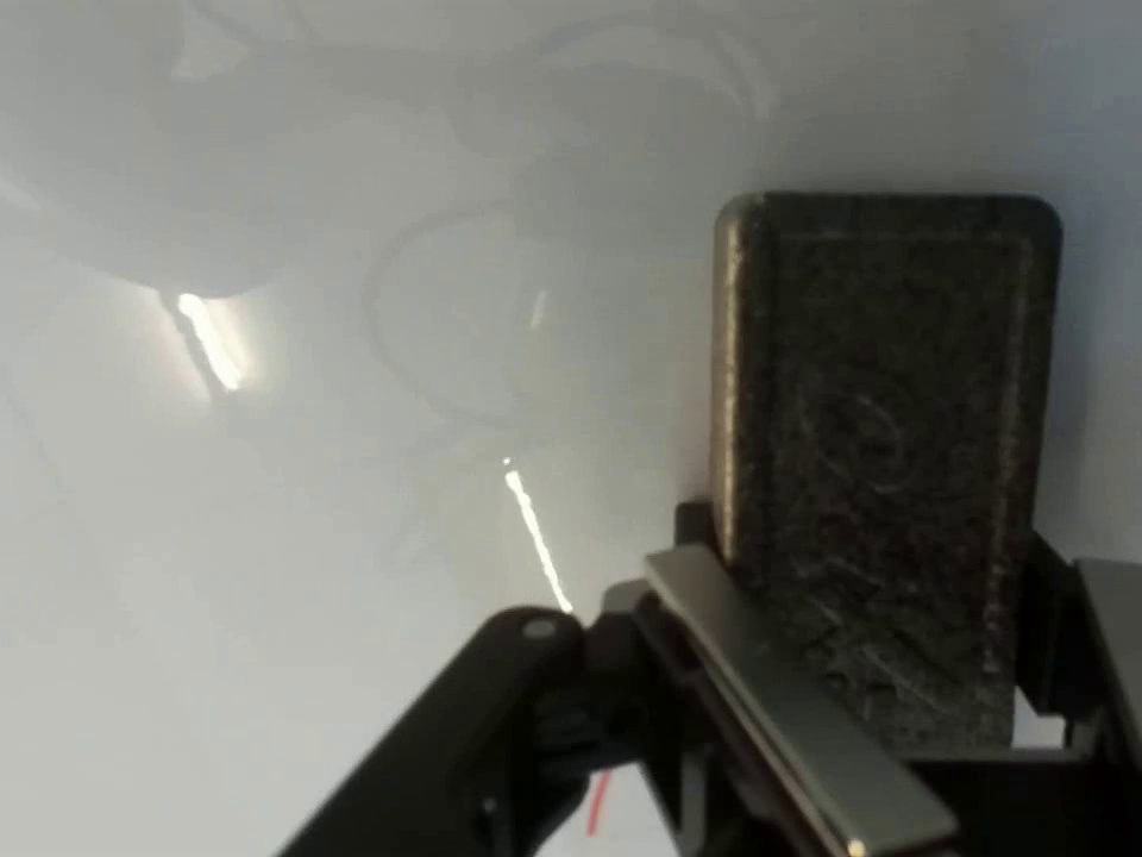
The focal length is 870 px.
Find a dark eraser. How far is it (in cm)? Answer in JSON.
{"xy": [883, 289], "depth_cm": 12.8}
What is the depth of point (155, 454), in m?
0.159
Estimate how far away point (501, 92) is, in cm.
14.3
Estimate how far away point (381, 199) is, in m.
0.148
